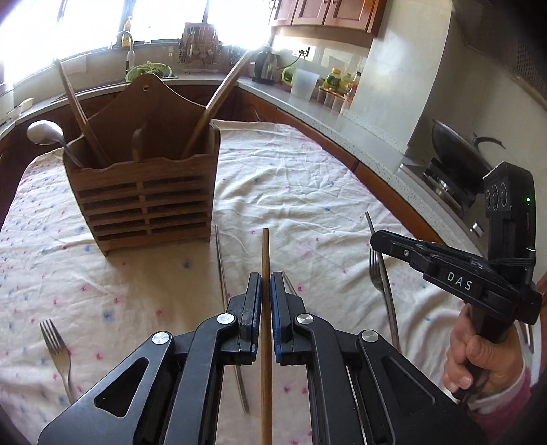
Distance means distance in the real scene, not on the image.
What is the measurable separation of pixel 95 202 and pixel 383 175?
569mm

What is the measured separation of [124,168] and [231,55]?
1.547 m

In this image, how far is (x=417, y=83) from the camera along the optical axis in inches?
19.30

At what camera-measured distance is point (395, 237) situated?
0.518 feet

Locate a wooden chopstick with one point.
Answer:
[265, 253]

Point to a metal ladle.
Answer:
(42,132)

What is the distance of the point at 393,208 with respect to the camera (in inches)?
17.89

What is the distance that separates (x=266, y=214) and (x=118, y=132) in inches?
8.87

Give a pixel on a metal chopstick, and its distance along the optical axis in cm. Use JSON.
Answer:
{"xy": [222, 274], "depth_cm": 22.6}

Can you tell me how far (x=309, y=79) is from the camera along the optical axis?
0.848 m

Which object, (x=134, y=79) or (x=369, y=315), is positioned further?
(x=369, y=315)

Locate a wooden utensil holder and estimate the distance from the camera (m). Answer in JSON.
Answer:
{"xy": [143, 192], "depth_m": 0.170}

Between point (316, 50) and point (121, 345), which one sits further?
point (316, 50)

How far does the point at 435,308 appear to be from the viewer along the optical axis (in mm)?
234

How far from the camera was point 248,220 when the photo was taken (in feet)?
0.964

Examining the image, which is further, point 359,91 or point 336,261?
point 359,91

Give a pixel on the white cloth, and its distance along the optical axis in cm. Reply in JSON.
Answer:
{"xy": [308, 192], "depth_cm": 37.8}

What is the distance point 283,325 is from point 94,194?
0.189 metres

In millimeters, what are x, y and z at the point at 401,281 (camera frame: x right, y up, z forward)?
(215, -89, 269)

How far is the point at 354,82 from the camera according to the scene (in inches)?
35.39

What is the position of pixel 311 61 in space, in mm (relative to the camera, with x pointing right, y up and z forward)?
(352, 1172, 1151)

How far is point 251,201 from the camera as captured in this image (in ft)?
1.071
